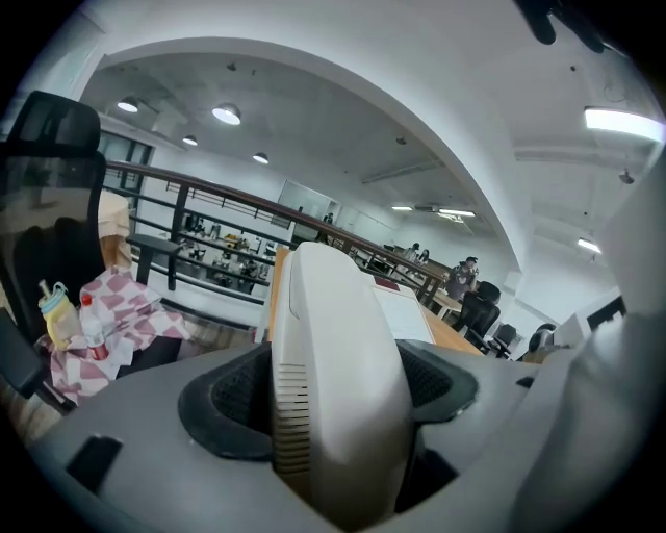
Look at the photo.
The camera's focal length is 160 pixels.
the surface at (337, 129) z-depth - 131.1 in
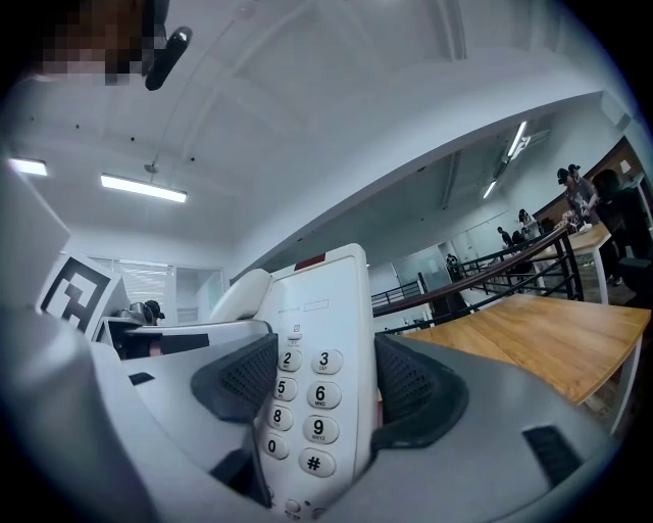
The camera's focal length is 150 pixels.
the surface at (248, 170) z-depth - 95.4 in
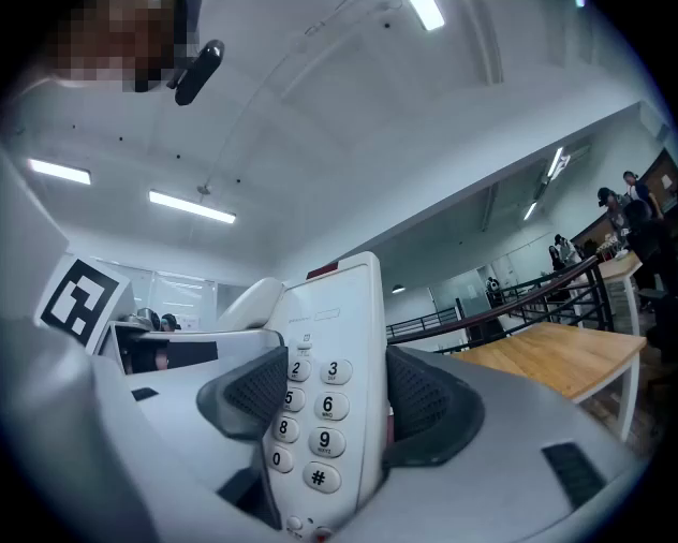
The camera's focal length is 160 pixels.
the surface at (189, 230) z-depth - 94.0 in
